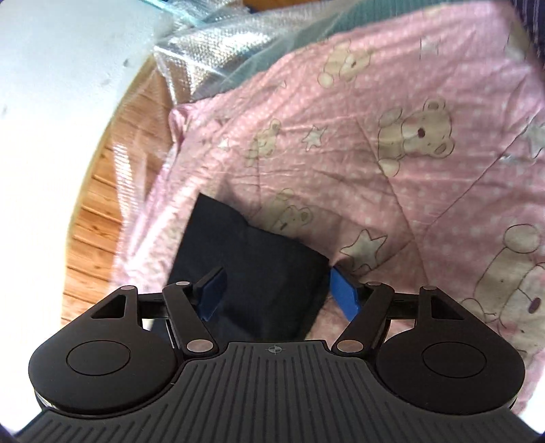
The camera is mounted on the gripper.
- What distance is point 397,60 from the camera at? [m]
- 0.172 m
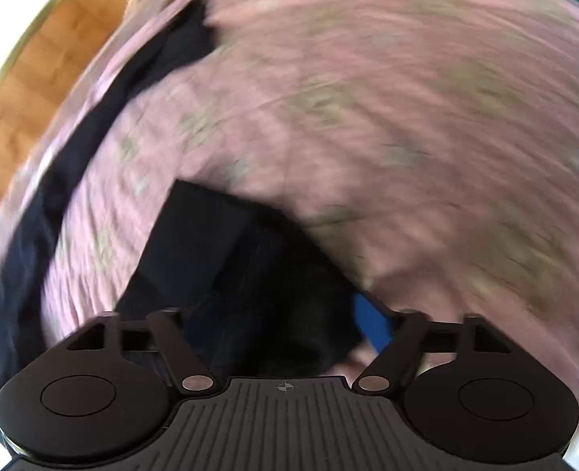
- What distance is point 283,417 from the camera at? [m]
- 0.048 m
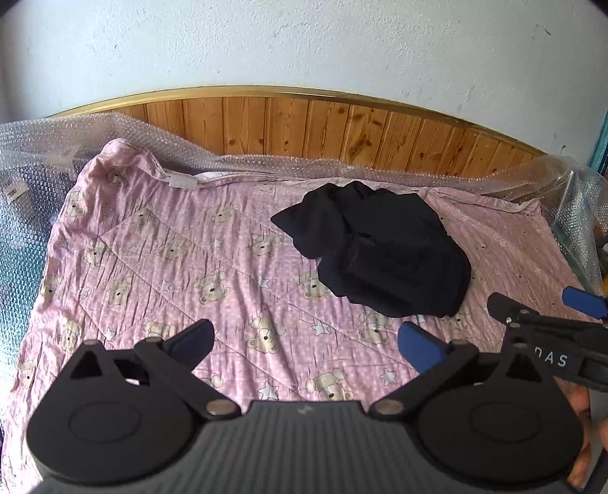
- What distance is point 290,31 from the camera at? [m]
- 0.418 m
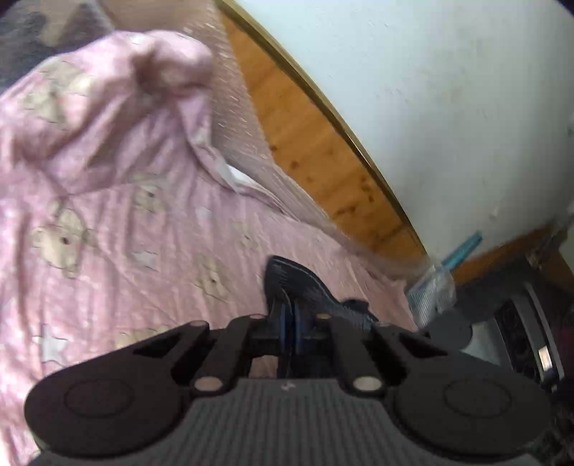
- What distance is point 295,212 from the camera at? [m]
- 0.491 m
